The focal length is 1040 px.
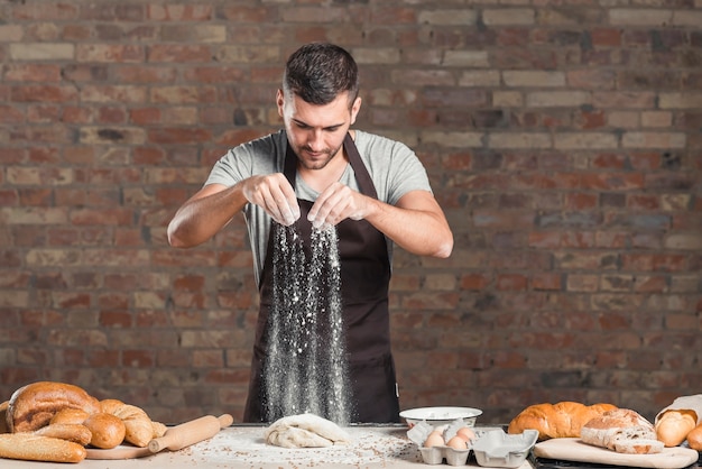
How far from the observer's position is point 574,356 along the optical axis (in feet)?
14.2

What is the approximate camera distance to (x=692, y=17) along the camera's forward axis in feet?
14.0

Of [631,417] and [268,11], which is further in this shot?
[268,11]

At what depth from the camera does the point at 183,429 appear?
7.45 feet

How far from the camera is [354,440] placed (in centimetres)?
235

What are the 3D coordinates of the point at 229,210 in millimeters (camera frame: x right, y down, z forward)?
(-332, -66, 2842)

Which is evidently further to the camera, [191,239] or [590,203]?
[590,203]

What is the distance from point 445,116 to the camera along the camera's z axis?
4.27 metres

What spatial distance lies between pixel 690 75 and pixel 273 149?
79.8 inches

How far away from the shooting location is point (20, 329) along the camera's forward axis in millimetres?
4348

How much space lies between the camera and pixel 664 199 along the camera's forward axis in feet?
14.1

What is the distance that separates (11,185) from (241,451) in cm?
246

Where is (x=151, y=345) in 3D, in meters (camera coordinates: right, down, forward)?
(-0.83, 0.46, 4.34)

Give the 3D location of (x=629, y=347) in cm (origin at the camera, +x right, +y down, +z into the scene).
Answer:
(116, 47, 432)

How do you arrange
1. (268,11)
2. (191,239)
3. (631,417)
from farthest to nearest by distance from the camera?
1. (268,11)
2. (191,239)
3. (631,417)

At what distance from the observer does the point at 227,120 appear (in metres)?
4.29

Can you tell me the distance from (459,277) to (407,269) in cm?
22

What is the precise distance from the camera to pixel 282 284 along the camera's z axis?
3.02 metres

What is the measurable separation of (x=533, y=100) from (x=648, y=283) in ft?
2.94

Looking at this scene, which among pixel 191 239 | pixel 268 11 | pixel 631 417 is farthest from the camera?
pixel 268 11

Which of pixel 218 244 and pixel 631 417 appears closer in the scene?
pixel 631 417

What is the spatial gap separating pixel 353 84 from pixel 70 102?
186cm

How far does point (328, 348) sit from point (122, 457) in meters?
0.92
